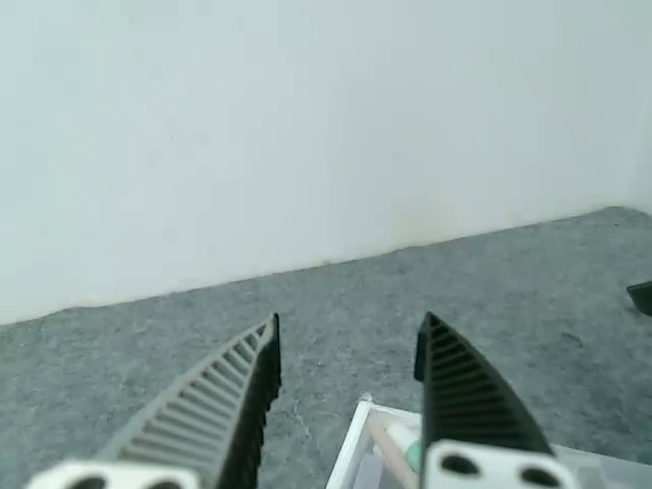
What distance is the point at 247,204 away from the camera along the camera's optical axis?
0.58 meters

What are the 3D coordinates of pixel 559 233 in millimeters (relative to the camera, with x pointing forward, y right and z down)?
(646, 328, -23)

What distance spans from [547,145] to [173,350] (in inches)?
21.71

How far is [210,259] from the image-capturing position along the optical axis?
0.60 m

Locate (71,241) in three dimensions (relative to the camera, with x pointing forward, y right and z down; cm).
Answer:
(54.1, -29.7, -1.0)

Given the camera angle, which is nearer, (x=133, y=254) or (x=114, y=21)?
(x=114, y=21)

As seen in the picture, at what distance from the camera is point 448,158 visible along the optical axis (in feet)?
2.00

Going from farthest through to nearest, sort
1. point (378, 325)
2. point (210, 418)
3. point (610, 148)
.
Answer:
point (610, 148), point (378, 325), point (210, 418)

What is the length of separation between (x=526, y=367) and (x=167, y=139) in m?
0.44

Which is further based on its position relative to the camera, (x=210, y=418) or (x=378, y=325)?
(x=378, y=325)

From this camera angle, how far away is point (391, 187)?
61.4 centimetres

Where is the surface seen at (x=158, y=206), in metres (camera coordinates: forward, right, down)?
(0.551, -0.199, -0.052)

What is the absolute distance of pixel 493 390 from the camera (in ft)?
0.30

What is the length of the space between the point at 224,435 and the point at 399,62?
525 mm

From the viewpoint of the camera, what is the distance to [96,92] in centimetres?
47.1

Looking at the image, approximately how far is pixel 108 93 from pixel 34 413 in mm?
327

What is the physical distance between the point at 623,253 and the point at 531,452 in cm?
62.2

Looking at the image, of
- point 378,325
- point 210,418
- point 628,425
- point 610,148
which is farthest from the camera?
point 610,148

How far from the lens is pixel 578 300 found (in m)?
0.52

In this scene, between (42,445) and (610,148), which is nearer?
(42,445)

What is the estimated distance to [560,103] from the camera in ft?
2.00

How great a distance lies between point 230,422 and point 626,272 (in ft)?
1.97

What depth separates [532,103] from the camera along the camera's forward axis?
1.969 feet
